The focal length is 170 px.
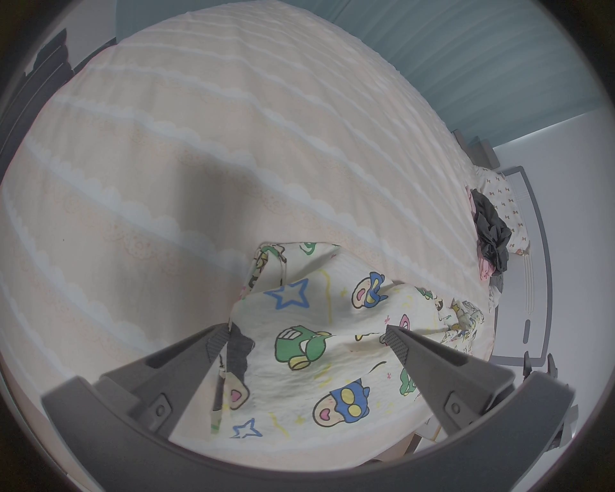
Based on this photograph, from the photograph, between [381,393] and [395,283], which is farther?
[395,283]

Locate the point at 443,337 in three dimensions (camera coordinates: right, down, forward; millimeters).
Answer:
(184, 124, 167)

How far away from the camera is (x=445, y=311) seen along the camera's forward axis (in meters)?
0.224

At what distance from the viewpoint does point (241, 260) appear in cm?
11.6

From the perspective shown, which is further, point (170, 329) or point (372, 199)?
point (372, 199)

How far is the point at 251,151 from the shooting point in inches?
5.24

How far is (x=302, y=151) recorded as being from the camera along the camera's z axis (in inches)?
6.25

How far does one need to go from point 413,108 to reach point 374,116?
36.6 cm

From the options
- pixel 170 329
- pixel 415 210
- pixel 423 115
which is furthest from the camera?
pixel 423 115

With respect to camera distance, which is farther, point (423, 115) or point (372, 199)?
point (423, 115)

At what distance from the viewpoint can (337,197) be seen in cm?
16.8

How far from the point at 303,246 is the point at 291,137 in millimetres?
117

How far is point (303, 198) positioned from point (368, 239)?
0.280 feet

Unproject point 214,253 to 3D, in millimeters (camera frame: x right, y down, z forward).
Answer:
(-65, 5, 108)

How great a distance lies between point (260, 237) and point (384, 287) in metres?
0.129

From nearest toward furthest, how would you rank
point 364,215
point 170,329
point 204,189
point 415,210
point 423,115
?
point 170,329 → point 204,189 → point 364,215 → point 415,210 → point 423,115

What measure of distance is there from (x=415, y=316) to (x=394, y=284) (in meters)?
0.053

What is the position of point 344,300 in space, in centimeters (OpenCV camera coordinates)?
(2.8, 4.2, 12.3)

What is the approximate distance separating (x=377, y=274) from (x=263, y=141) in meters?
0.168

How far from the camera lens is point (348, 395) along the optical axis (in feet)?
0.357

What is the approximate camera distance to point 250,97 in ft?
0.462

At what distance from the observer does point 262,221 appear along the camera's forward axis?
0.128 m

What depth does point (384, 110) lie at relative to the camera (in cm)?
27.6
